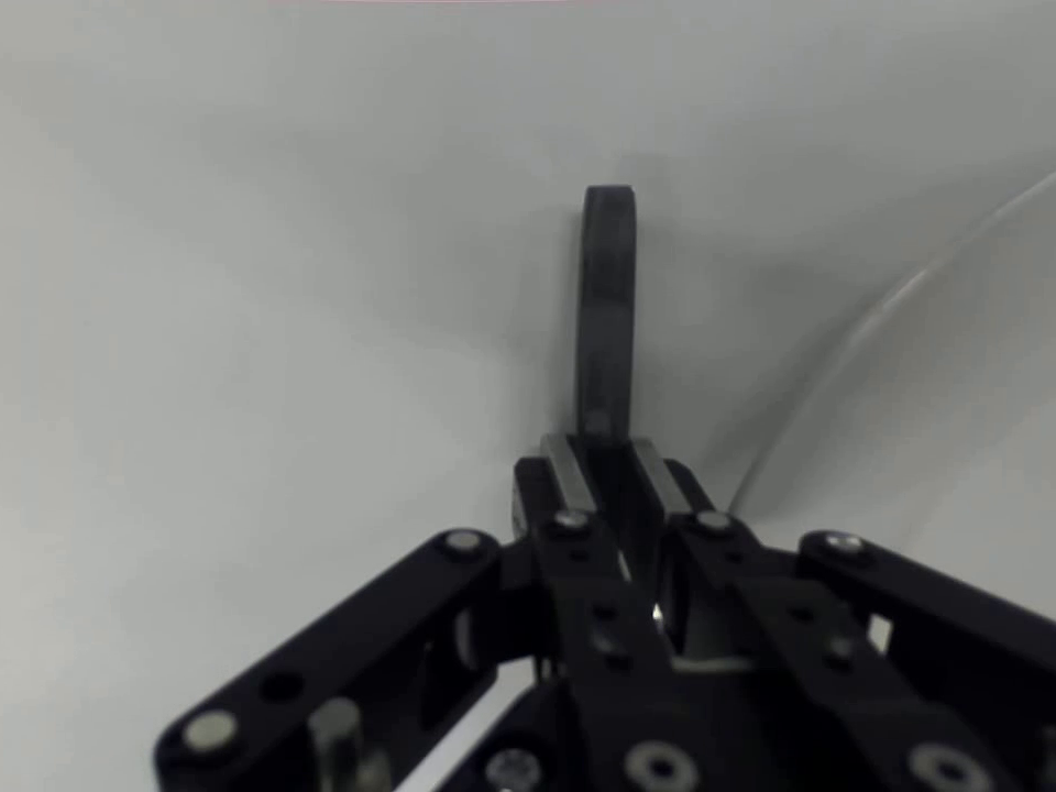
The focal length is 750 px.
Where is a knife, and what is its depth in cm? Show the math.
Pixel: (606, 307)
Edge pixels: (601, 437), (610, 186)
Apparent span = √((610 - 601)² + (437 - 186)²) = 251 px
Physical span ≈ 5.2 cm
Depth = focal length · physical span / apparent span = 750 · 5.2 / 251 = 15.5 cm
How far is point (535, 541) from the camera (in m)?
0.12
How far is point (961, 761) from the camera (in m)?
0.07
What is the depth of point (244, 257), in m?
0.16
